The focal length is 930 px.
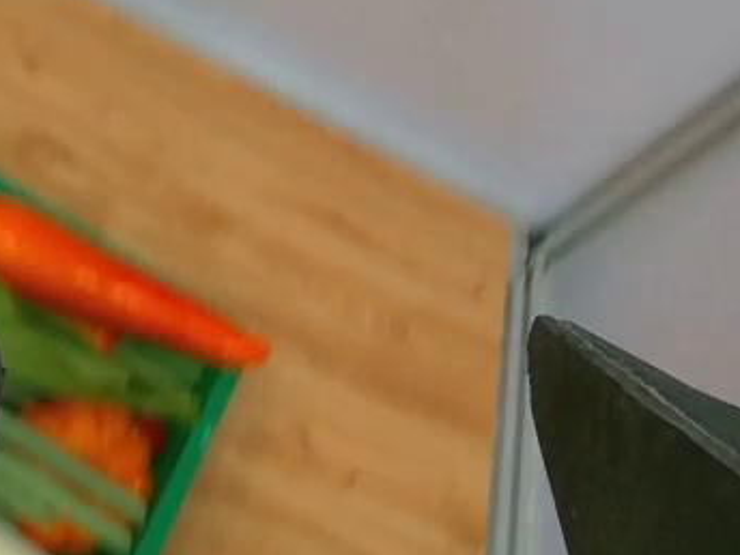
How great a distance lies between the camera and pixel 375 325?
0.664 m

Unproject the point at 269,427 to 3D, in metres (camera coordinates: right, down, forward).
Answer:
(-0.063, 0.093, 0.578)

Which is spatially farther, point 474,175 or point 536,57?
point 474,175

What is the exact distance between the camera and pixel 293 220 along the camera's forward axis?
2.193ft

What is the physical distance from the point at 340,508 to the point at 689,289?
0.947ft

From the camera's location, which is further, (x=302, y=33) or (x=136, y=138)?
(x=302, y=33)

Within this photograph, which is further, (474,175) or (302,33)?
(474,175)

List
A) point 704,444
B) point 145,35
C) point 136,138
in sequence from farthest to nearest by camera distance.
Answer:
point 145,35, point 136,138, point 704,444

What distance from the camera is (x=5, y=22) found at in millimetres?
612

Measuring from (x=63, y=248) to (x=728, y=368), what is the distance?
0.412 metres

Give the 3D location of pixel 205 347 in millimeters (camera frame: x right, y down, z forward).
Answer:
(-89, 37, 492)

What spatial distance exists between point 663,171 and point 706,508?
2.236ft

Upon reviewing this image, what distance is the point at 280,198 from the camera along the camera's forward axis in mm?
672

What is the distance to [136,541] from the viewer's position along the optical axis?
0.440 m

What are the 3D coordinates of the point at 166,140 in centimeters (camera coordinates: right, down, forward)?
(-14.4, -9.7, 63.9)

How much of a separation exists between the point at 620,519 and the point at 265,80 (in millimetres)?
643

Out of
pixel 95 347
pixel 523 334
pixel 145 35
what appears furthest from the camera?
pixel 523 334

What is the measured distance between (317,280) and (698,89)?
31.4cm

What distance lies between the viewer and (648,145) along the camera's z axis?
2.441 feet

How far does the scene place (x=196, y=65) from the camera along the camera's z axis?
68.8cm

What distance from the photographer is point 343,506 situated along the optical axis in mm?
581

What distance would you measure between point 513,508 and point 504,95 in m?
0.308

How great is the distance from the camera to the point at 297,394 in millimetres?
602
